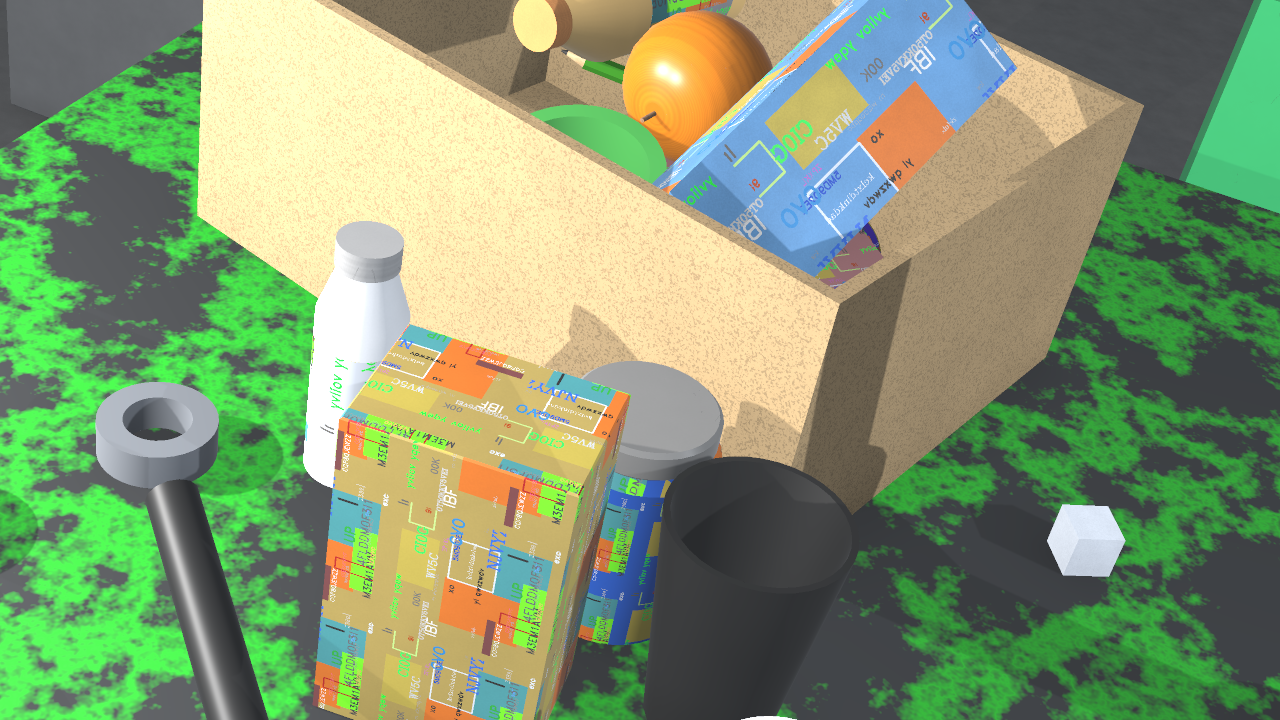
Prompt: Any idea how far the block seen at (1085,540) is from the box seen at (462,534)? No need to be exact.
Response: The block seen at (1085,540) and the box seen at (462,534) are 36 centimetres apart.

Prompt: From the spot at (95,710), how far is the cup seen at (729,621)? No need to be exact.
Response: The distance separating the spot at (95,710) and the cup seen at (729,621) is roughly 26 centimetres.

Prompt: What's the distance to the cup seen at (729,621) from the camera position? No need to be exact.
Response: The z-distance from the camera to the cup seen at (729,621) is 68 centimetres.

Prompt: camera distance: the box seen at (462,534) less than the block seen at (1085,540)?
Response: yes

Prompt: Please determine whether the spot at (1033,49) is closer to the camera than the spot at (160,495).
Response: no

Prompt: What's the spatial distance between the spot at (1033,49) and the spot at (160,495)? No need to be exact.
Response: The distance of the spot at (1033,49) from the spot at (160,495) is about 296 centimetres.

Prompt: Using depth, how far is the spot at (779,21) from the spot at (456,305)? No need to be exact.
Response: The vector from the spot at (779,21) to the spot at (456,305) has a length of 30 centimetres.

